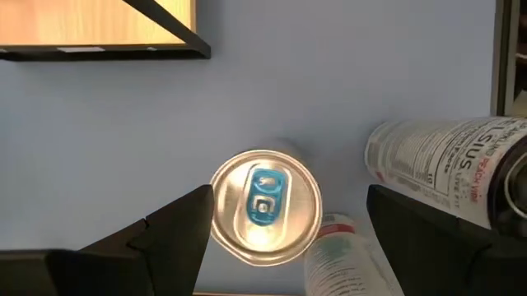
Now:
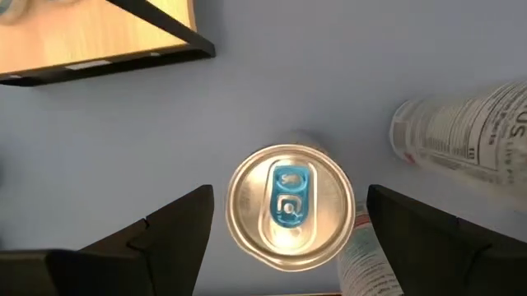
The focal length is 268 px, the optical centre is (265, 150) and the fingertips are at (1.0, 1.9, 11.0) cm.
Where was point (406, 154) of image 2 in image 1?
[377, 173]
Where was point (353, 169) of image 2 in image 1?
[328, 181]
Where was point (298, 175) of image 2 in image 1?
[274, 179]
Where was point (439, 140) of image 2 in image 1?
[405, 163]
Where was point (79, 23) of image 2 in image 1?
[78, 7]
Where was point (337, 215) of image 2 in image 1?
[305, 217]
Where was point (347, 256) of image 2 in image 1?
[314, 260]
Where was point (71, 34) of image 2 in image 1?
[68, 15]
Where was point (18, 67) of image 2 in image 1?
[7, 41]
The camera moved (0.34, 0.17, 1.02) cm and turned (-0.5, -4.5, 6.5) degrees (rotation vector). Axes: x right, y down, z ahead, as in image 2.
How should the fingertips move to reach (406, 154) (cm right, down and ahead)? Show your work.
In image 1: (377, 173)
Lens distortion: small
Without the rotation = (377, 173) rotated by (0.5, 4.5, -6.5) degrees = (404, 157)
Shift in y = 157 − 154 = 3 px, too small to triangulate
Depth ≈ 19.9 cm
Right of the camera = (x − centre x) × depth ÷ focal length = (406 − 265) × 19.9 ÷ 268 = 10.5 cm
Down from the camera = (y − centre y) × depth ÷ focal length = (154 − 150) × 19.9 ÷ 268 = 0.3 cm
Offset = (right, down, depth) − fingertips = (10.5, 0.3, 19.9) − (1.0, 1.9, 11.0) = (9.5, -1.6, 8.9) cm
If I closed now, would that point be between the fingertips? no
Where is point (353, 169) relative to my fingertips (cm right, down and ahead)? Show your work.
In image 1: (328, 181)
Lens distortion: small
Without the rotation = (328, 181) rotated by (0.5, 4.5, -6.5) degrees = (354, 171)
Shift in y = 171 − 169 = 2 px, too small to triangulate
Depth ≈ 22.2 cm
Right of the camera = (x − centre x) × depth ÷ focal length = (353 − 265) × 22.2 ÷ 268 = 7.3 cm
Down from the camera = (y − centre y) × depth ÷ focal length = (169 − 150) × 22.2 ÷ 268 = 1.6 cm
Offset = (right, down, depth) − fingertips = (7.3, 1.6, 22.2) − (1.0, 1.9, 11.0) = (6.3, -0.3, 11.2) cm
If I closed now, would that point be between the fingertips? no
